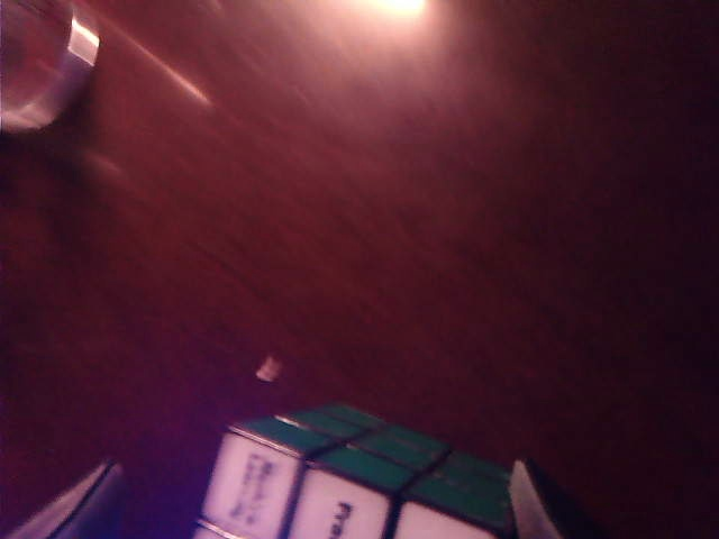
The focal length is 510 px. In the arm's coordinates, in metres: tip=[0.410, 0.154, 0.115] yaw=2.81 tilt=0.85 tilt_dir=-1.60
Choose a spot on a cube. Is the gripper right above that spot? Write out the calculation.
Cube: at (357, 477)
Spot straight below the gripper: (318, 466)
Offset right in the image: about 0.009 m
Offset up in the image: about -0.001 m
Image right, in the arm's axes = (cos(yaw), sin(yaw)) = (cos(2.81), sin(2.81)) = (-0.946, 0.326)
Image up, in the arm's axes = (-sin(yaw), cos(yaw)) = (-0.326, -0.946)
Move = offset right * image right + offset up * image up = 0.009 * (-0.946, 0.326) + (-0.001) * (-0.326, -0.946) = (-0.008, 0.004) m
Target = tip + move = (0.410, 0.154) + (-0.008, 0.004) = (0.402, 0.158) m
Distance to move = sqrt((-0.008)^2 + 0.004^2) = 0.009 m
Lined up (within 0.02 m)? 0.009 < 0.02, so yes
